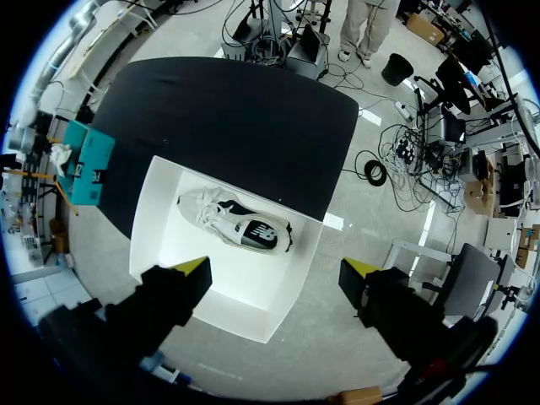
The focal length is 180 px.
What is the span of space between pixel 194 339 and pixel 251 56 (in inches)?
101.22

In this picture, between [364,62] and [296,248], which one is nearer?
[296,248]

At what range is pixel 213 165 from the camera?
1.486 feet

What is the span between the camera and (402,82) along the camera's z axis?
1.18 m

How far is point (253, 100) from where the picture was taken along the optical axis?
455 mm

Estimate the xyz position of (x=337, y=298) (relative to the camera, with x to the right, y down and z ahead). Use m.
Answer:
(0.500, 0.777, 1.177)

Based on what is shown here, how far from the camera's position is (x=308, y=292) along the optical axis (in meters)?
1.19

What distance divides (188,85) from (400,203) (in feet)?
5.09

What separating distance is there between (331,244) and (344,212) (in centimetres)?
24.7

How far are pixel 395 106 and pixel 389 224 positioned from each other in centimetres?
106.2

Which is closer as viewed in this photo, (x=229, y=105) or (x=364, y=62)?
(x=229, y=105)

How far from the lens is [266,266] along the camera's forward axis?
443 mm

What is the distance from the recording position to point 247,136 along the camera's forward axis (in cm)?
45.2

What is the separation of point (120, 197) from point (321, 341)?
1754 millimetres

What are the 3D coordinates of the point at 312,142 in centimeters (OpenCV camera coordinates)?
(10.4, -15.0, 44.6)

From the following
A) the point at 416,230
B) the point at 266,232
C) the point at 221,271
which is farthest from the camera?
the point at 416,230

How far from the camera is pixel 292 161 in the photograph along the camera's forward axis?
17.57 inches

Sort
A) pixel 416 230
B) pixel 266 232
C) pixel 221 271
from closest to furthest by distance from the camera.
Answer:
pixel 266 232 → pixel 221 271 → pixel 416 230

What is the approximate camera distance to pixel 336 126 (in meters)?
0.45

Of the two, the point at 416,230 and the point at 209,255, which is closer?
the point at 209,255

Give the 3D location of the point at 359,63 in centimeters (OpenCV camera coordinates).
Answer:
(83.6, -132.1, 120.6)

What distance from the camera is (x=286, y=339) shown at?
1179mm

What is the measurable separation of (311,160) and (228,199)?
0.756 feet
